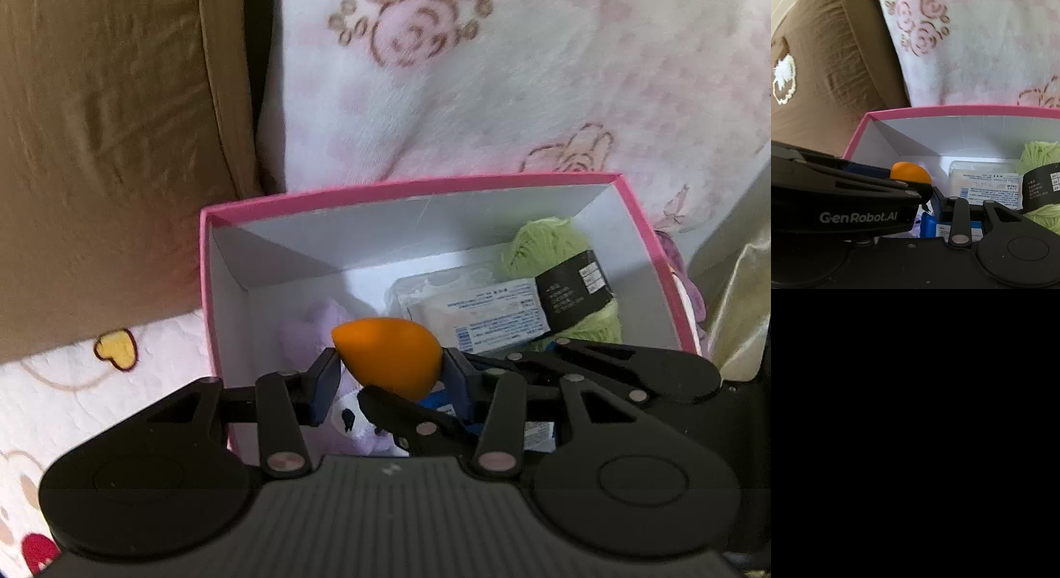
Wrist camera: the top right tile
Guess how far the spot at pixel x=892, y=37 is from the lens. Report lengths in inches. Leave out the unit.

6.7

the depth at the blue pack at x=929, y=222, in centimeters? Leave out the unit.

16.9

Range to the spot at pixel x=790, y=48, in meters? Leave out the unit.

0.173

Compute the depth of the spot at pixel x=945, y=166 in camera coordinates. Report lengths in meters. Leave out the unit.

0.247

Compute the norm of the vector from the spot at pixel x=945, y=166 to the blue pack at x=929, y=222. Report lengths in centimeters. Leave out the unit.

9.8

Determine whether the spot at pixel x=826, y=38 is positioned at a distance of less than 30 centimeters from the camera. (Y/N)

Y

